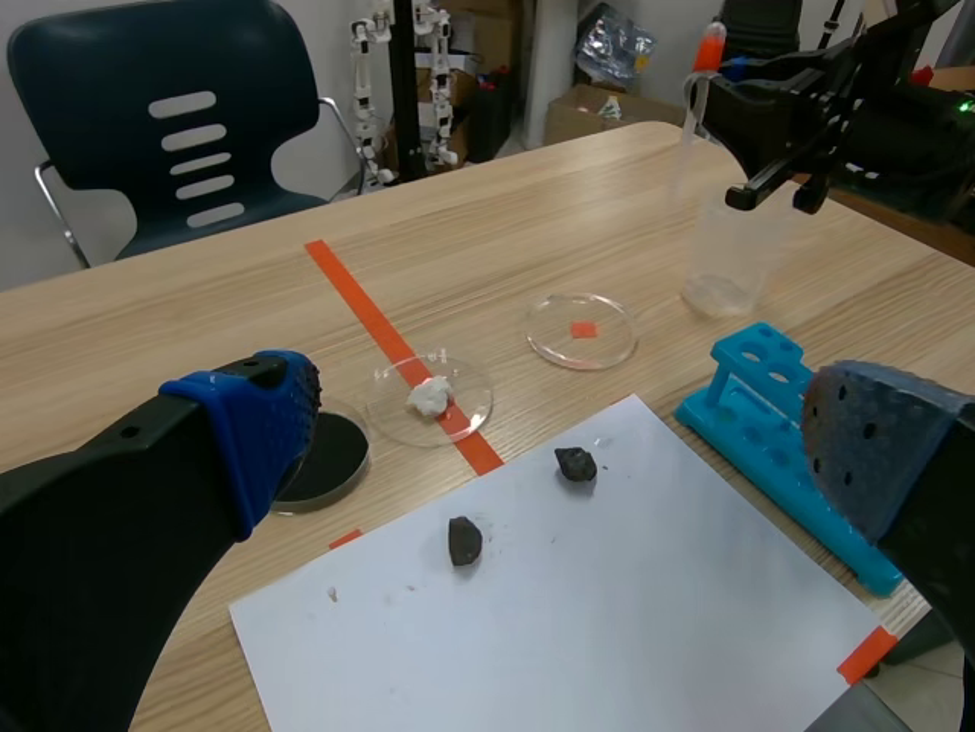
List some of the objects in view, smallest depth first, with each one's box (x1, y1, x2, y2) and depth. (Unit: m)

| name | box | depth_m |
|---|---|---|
| dark rock | [448, 517, 483, 567] | 0.345 |
| white paper sheet | [232, 396, 878, 732] | 0.346 |
| dark rock | [555, 447, 597, 482] | 0.383 |
| black round dish | [271, 412, 369, 514] | 0.392 |
| blue test tube rack | [676, 323, 902, 596] | 0.416 |
| white cotton ball | [407, 375, 452, 418] | 0.425 |
| clear glass dish | [367, 348, 492, 447] | 0.439 |
| clear plastic beaker | [682, 185, 795, 316] | 0.486 |
| clear glass dish | [526, 293, 637, 371] | 0.501 |
| dark blue chair | [8, 0, 364, 267] | 0.985 |
| cardboard box | [416, 69, 477, 107] | 2.128 |
| cardboard box | [544, 85, 684, 145] | 2.135 |
| cardboard box | [382, 116, 469, 172] | 2.144 |
| silver plastic bag | [576, 3, 657, 87] | 2.221 |
| cardboard box | [451, 11, 521, 73] | 2.225 |

